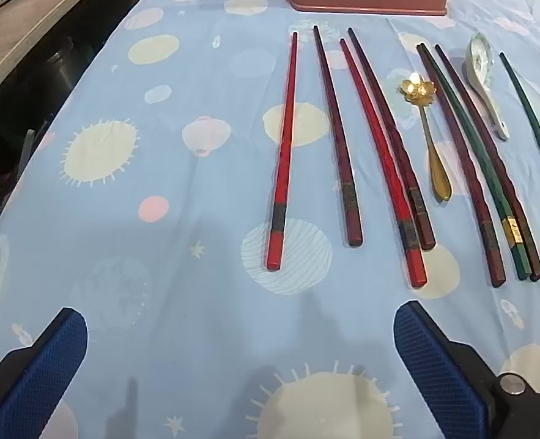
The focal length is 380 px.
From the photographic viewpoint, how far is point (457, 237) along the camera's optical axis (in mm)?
201

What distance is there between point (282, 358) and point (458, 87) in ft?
0.831

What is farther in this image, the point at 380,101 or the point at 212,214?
the point at 380,101

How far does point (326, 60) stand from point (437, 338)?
0.265 m

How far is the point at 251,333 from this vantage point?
0.587 ft

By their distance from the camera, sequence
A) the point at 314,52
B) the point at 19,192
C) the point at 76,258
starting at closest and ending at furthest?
the point at 76,258
the point at 19,192
the point at 314,52

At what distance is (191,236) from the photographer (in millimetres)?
212

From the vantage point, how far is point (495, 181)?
0.708 feet

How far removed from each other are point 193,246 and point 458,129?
20.0cm

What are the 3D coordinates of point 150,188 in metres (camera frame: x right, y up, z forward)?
(-0.077, 0.020, 0.233)

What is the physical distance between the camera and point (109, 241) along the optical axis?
212mm

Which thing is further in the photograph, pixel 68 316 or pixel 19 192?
pixel 19 192

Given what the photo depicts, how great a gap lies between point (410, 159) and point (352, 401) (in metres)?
0.155

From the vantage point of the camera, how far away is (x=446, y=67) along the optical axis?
292 millimetres

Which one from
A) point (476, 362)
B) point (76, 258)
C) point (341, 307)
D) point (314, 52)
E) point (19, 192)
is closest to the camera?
point (476, 362)

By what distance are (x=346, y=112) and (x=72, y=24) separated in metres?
0.617

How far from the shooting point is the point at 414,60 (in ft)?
0.978

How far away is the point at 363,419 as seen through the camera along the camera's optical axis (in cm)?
15.1

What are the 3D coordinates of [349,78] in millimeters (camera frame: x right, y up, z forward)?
(66, 112, 285)

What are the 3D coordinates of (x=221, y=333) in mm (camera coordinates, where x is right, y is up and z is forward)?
(-23, -56, 179)

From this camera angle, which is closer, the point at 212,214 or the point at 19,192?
the point at 212,214

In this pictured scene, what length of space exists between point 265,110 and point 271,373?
18.2 cm

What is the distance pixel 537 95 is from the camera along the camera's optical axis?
0.268m
